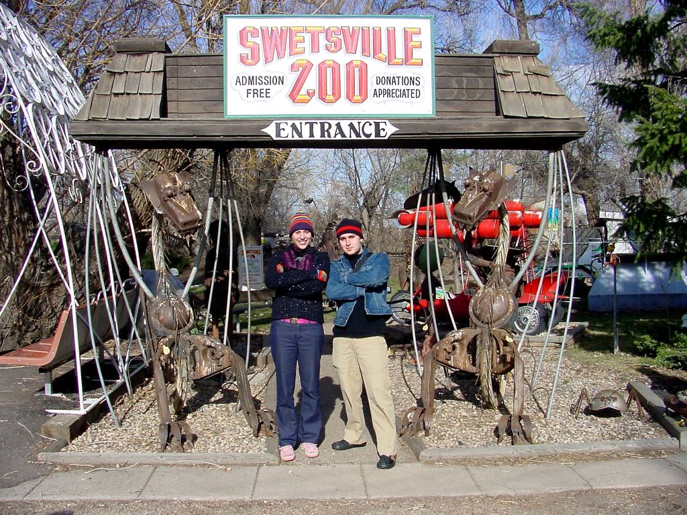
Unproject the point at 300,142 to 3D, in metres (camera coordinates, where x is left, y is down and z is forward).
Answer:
(0.35, -0.92, 5.20)

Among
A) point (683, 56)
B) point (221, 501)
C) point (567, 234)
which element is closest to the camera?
point (221, 501)

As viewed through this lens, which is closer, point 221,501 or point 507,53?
point 221,501

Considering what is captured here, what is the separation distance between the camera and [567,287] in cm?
1340

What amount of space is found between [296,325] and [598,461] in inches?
94.1

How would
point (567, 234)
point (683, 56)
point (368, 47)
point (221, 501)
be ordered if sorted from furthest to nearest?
point (567, 234)
point (683, 56)
point (368, 47)
point (221, 501)

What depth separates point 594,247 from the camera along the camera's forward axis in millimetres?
15523

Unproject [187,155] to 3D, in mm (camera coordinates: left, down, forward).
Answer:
(2271, -1490, 9484)

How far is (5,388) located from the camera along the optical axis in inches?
265

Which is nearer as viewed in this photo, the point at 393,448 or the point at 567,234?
the point at 393,448

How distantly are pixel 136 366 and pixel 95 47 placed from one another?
552 centimetres

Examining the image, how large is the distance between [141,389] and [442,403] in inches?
120

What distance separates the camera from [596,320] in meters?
12.2

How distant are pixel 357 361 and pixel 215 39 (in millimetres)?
7720

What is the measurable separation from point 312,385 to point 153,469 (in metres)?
1.26

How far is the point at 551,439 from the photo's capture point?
5078mm

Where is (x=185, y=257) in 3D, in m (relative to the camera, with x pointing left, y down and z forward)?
(5.75, 0.01, 23.70)

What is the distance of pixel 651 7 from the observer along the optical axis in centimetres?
888

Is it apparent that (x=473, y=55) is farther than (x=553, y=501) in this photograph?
Yes

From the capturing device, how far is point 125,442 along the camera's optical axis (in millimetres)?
5082

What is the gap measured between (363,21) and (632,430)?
4.00 meters

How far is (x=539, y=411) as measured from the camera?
19.0 feet

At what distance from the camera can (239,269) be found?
9.02 meters
